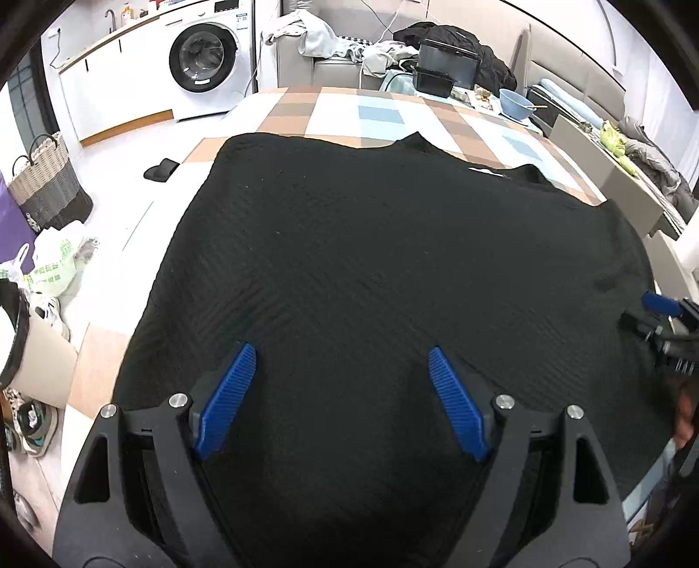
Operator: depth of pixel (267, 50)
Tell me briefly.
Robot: Judging by eye, pixel (267, 50) is 1.47 m from the camera.
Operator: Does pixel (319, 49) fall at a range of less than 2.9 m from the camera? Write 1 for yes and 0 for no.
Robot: 1
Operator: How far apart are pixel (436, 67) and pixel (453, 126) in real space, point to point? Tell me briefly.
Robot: The 3D distance between pixel (436, 67) and pixel (453, 126) comes to 1.13 m.
